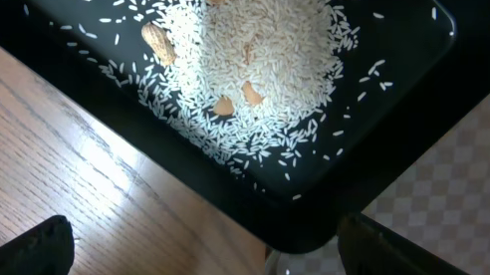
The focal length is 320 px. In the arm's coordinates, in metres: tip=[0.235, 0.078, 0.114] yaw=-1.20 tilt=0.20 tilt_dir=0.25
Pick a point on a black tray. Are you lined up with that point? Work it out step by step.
Black tray: at (435, 67)
Where the gripper would land: (198, 120)
Gap right in the picture ≈ 0.152 m
Gap up in the picture ≈ 0.037 m
Picture right, in the arm's axes = (cos(yaw), sin(yaw)) = (cos(-1.20), sin(-1.20)) = (0.362, -0.932)
Picture up, in the arm's axes = (-sin(yaw), cos(yaw)) = (0.932, 0.362)
Move = gap right × picture right + gap up × picture up = 0.152 × (0.362, -0.932) + 0.037 × (0.932, 0.362) = (0.090, -0.128) m
Goal = tip + move = (0.235, 0.078) + (0.090, -0.128) = (0.325, -0.050) m
Length of the move = √(0.090² + (-0.128)²) = 0.156 m
Lined up (within 0.02 m)? 0.156 ≥ 0.02, so no
